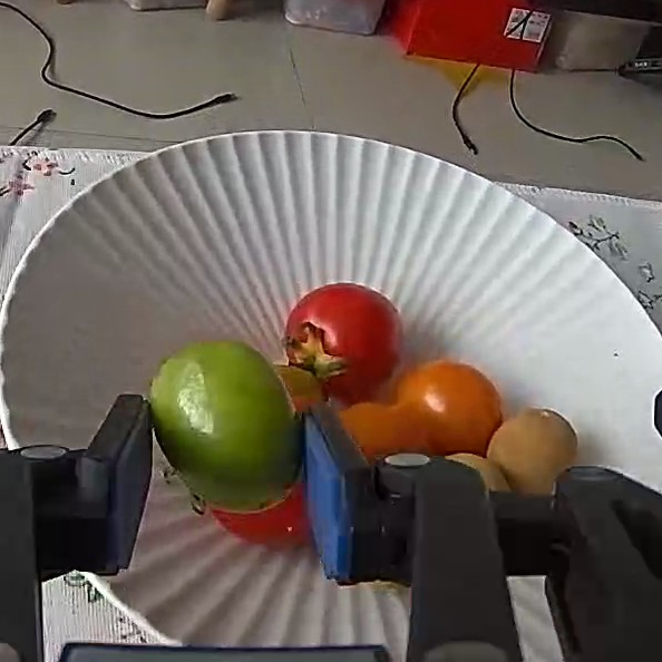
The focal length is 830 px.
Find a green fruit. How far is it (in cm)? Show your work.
Pixel: (226, 429)
Endpoints: (194, 344), (258, 508)
Apparent span = sqrt((258 - 194)**2 + (508 - 344)**2) = 176 px
True span ~ 3.2 cm
Distance from the camera = focal length * true span / apparent span = 830 * 3.2 / 176 = 15.1 cm
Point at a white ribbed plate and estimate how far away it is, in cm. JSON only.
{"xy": [202, 243], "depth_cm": 26.9}
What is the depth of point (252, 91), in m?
1.034
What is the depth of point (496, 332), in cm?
27.0
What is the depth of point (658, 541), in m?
0.081
